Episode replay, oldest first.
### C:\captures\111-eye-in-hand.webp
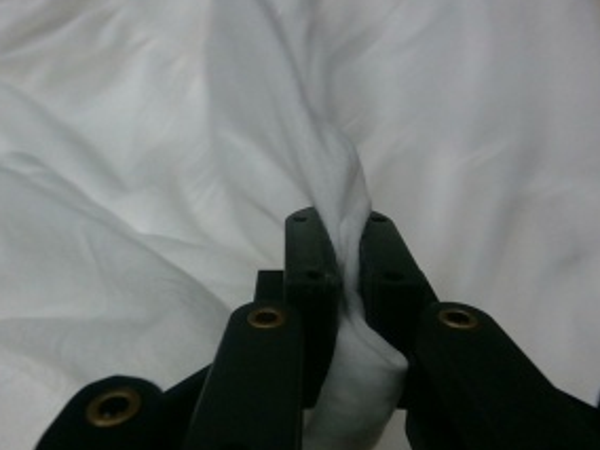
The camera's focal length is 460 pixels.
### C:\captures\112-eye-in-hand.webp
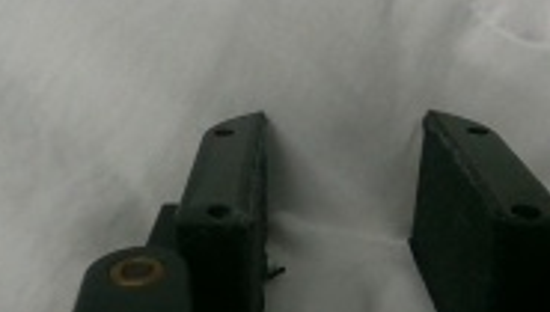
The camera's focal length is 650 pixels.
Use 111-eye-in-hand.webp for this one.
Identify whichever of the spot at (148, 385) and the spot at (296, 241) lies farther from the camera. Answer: The spot at (296, 241) sits farther back.
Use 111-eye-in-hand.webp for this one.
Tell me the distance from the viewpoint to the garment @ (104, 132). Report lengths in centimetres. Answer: 26.7 centimeters, roughly.
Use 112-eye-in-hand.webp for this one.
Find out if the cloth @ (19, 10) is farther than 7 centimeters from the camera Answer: Yes
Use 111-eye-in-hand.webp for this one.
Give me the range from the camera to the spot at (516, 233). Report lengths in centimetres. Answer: I'd say 24.3 centimeters.
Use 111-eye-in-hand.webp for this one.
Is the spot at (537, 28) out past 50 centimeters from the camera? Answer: No
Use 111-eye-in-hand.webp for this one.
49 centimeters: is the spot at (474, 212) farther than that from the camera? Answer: No
